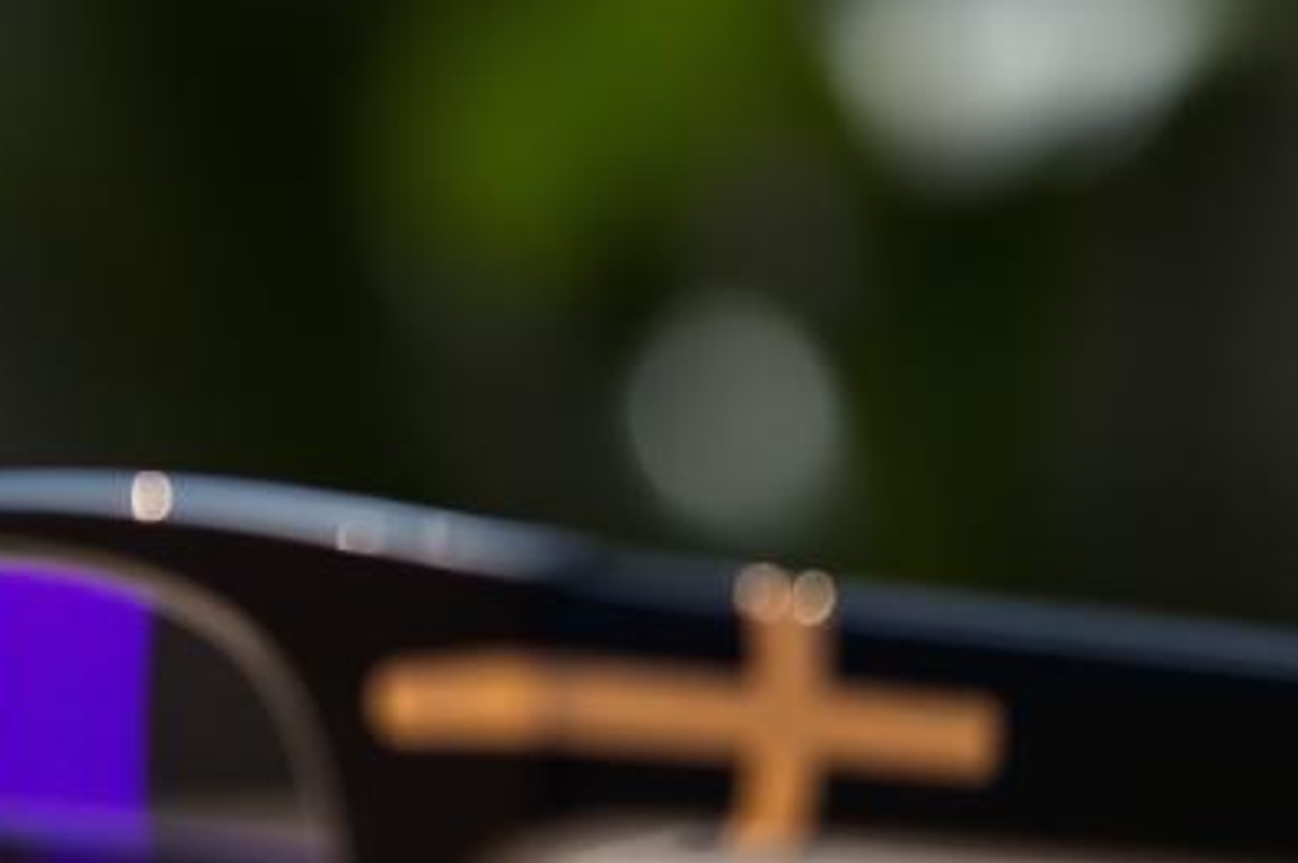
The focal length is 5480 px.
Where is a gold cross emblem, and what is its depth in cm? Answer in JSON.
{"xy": [706, 713], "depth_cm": 18.2}
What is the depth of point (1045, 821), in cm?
18.5
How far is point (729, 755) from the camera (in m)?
0.18
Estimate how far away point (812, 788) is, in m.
0.18
